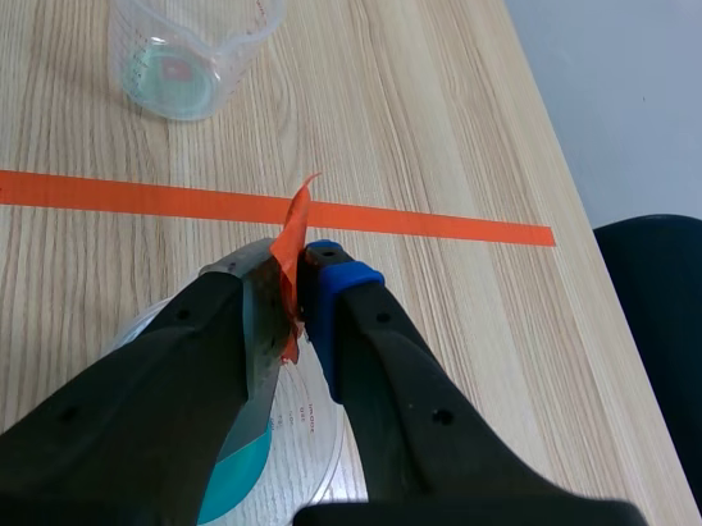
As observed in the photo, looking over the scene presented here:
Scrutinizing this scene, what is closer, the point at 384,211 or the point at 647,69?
the point at 384,211

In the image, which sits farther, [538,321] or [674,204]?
[674,204]

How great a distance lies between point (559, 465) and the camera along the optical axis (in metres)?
0.359

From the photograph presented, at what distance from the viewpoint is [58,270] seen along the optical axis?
25.1 cm

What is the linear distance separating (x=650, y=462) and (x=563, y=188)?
254mm

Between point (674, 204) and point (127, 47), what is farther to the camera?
point (674, 204)

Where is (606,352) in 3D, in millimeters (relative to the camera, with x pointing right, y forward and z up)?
(218, 430, -77)

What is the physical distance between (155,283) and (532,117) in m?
0.422

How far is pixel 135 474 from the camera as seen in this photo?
65 mm

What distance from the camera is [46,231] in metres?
0.256

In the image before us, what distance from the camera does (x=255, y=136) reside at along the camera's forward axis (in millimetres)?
344

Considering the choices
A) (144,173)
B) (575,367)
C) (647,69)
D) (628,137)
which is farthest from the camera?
(628,137)

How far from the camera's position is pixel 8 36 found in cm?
28.7

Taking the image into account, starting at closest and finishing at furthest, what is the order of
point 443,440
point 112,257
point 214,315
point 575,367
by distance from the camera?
point 443,440 < point 214,315 < point 112,257 < point 575,367

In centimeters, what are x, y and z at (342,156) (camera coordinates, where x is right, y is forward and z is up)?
(-0.6, 37.6, 8.0)

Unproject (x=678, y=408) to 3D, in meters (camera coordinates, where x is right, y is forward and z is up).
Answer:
(0.294, 0.452, -0.131)

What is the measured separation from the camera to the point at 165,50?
0.873 feet

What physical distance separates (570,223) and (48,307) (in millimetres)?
435

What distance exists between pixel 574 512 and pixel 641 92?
3.280ft

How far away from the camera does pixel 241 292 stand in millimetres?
102

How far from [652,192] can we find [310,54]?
866 millimetres

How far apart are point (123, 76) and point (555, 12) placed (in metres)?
0.770

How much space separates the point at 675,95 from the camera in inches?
33.12
